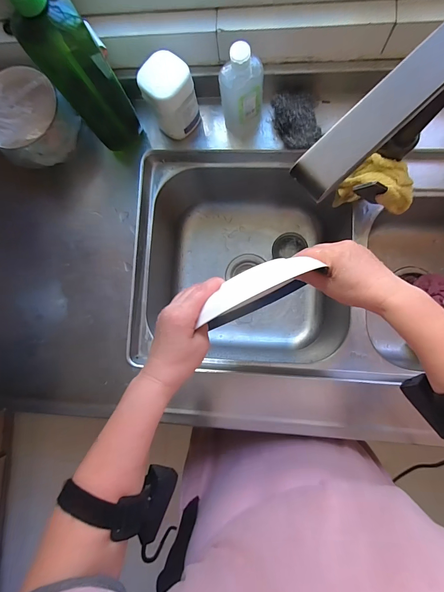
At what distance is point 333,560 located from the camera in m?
0.222

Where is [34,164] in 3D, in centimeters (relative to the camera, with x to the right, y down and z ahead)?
(-31.4, -21.9, 50.6)

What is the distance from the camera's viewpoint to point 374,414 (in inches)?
24.02

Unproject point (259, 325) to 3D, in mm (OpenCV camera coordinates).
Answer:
(86, 68, 700)

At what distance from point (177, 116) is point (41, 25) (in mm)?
189

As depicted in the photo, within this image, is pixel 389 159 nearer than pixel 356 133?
No

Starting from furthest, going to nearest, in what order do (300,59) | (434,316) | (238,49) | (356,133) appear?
(300,59)
(238,49)
(434,316)
(356,133)

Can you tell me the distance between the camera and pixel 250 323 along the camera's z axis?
70.1cm

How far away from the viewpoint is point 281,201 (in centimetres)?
69.0

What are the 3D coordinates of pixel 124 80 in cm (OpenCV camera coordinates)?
(-16.2, -35.8, 50.4)

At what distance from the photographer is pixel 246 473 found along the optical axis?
16.41 inches

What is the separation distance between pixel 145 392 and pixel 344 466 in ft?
0.915

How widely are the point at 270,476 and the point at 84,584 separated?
8.79 inches

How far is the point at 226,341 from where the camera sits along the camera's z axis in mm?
702

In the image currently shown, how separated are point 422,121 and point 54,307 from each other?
0.605m

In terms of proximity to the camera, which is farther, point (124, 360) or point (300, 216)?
point (300, 216)

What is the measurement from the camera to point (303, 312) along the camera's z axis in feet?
2.253

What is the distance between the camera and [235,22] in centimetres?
43.2

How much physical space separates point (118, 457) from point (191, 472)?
0.337m

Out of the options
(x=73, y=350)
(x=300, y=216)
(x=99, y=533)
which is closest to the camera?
(x=99, y=533)

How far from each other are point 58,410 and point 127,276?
272 millimetres

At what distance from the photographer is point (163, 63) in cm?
43.3

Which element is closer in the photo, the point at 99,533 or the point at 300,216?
the point at 99,533
